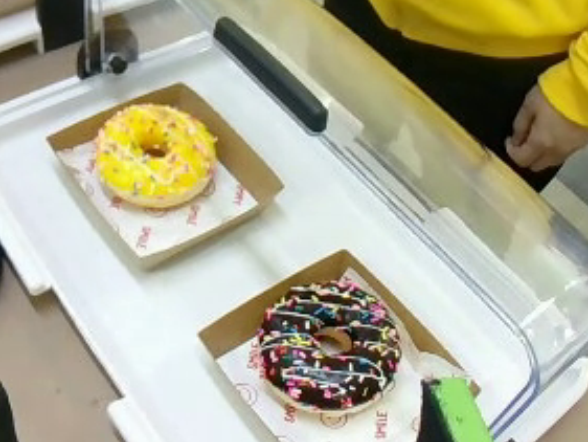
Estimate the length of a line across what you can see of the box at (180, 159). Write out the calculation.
Real span ≈ 13.1 cm
Edges: (90, 208), (233, 132)
Span in pixels = √((233 - 90)² + (208 - 132)²) = 162 px
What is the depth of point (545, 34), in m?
0.633
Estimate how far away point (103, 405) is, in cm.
46.8
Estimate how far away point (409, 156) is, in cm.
39.9
